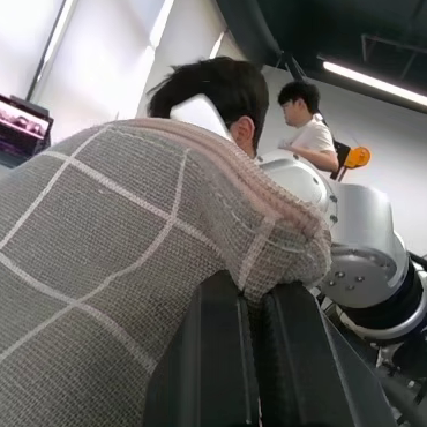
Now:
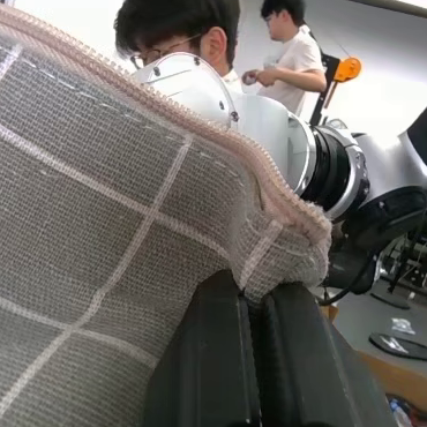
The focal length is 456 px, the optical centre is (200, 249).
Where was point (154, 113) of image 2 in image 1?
moved
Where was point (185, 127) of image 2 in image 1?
moved
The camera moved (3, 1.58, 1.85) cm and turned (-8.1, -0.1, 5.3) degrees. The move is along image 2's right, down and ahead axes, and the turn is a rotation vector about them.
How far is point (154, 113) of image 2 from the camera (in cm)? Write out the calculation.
Same point in image 1: it moved, so can't triangulate
Depth by eye ≈ 9.9 cm
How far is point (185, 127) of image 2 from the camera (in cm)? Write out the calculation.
Same point in image 1: it moved, so can't triangulate
Depth by eye ≈ 9.9 cm
